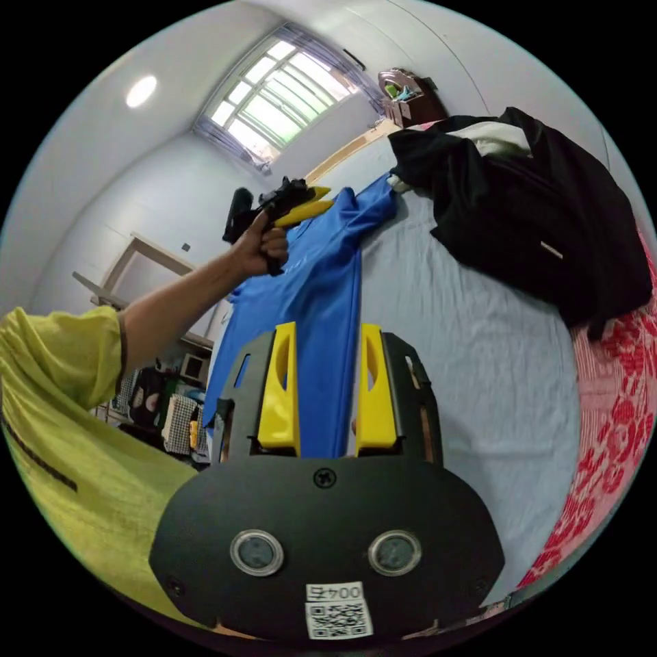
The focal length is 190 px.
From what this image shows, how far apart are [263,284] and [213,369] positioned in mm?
379

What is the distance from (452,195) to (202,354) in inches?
91.56

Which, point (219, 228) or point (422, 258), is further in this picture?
point (219, 228)

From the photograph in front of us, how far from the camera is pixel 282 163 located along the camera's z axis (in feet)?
8.77

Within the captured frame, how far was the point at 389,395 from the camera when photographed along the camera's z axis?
7.4 cm

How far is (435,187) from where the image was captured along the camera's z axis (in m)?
0.19

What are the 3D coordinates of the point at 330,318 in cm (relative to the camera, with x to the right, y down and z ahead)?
(0.3, -2.3, 30.1)

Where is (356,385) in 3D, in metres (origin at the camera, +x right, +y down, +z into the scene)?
(0.034, 0.065, 0.226)

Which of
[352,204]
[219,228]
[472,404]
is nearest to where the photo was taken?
[472,404]

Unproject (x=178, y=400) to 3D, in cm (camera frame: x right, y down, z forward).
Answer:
(-117.3, 52.5, 115.4)

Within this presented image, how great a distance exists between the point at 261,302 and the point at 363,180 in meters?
0.48

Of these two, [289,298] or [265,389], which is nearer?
[265,389]

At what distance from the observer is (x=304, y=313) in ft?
1.19

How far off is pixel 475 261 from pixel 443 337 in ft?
0.31

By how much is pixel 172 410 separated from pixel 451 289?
177.5 cm

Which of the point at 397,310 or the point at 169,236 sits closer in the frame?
the point at 397,310

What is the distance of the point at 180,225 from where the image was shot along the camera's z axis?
79.99 inches

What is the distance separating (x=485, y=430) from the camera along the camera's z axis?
0.382 ft

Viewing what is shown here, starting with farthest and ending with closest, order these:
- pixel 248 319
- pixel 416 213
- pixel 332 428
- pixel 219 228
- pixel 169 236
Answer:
1. pixel 219 228
2. pixel 169 236
3. pixel 248 319
4. pixel 416 213
5. pixel 332 428

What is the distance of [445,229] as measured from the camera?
19.1 cm

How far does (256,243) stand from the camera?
0.28 meters

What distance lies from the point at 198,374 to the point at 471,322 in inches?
88.70

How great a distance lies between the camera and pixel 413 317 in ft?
0.69
